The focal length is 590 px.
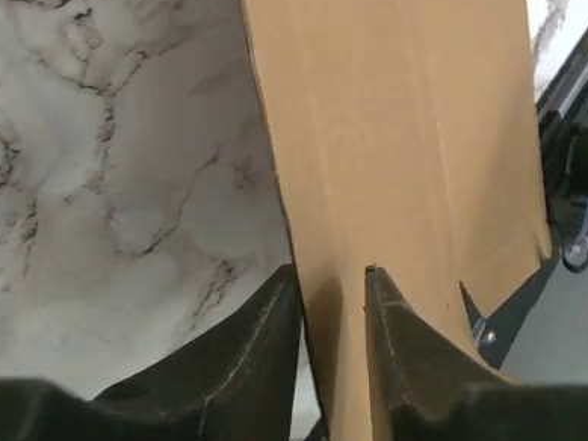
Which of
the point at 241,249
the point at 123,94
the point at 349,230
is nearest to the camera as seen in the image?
the point at 349,230

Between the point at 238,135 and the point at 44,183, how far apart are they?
0.264ft

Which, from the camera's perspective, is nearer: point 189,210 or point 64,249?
point 64,249

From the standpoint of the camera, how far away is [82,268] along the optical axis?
0.700 ft

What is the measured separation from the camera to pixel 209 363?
87 mm

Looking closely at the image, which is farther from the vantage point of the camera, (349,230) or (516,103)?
(516,103)

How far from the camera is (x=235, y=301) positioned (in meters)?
0.266

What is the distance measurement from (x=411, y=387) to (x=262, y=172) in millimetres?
198

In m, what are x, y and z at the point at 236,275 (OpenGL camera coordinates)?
(-0.024, -0.024, -0.264)

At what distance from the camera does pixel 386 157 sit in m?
0.228

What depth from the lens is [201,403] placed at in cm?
6.6

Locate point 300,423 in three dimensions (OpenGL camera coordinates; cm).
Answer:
(0.4, -10.5, -31.1)

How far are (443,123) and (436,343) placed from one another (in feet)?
0.784

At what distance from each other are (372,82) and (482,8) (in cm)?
16.3

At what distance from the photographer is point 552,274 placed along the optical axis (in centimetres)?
52.5

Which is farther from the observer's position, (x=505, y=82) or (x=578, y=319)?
(x=578, y=319)

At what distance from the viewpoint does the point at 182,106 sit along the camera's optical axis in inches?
9.03

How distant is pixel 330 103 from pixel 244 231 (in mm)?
92

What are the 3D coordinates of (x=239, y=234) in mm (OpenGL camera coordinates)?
(-23, -6, -261)

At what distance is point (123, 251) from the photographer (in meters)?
0.223

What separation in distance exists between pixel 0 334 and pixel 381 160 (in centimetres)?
14.2

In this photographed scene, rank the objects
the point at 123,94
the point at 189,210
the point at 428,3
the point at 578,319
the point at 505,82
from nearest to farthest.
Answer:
the point at 123,94
the point at 189,210
the point at 428,3
the point at 505,82
the point at 578,319

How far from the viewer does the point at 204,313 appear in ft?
0.835
